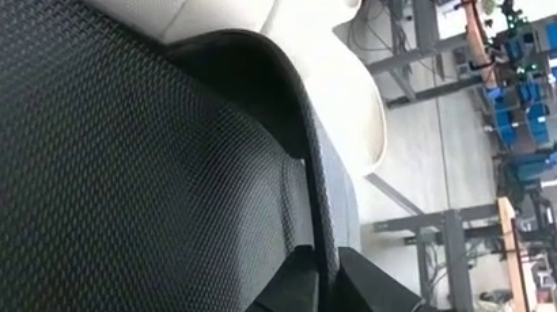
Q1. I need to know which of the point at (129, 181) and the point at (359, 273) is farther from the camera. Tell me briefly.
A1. Looks like the point at (129, 181).

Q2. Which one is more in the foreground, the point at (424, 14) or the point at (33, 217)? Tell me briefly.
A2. Should be the point at (33, 217).

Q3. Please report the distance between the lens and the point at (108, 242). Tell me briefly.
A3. Roughly 11.2 cm.

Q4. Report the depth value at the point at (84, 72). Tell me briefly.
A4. About 11.6 cm.

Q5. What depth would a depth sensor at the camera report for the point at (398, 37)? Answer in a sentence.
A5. I'd estimate 329.6 cm.

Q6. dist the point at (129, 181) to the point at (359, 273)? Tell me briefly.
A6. About 6.7 cm apart.

